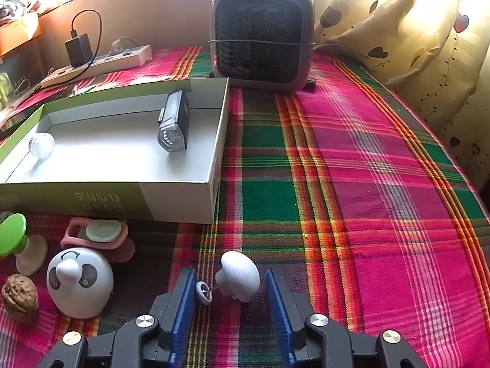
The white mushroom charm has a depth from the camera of 4 in.
